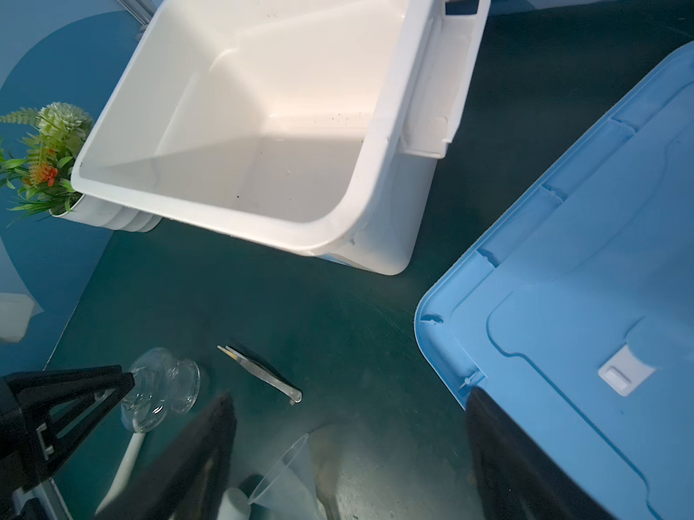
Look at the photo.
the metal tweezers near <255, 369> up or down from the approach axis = Down
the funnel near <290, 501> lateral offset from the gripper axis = 47 mm left
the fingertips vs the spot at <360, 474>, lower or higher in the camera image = Higher
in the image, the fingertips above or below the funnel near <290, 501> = Above
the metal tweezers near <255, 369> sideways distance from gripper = 94 mm left
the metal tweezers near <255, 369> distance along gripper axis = 164 mm
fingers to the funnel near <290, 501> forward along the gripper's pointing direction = 74 mm
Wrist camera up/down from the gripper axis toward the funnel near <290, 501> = Down
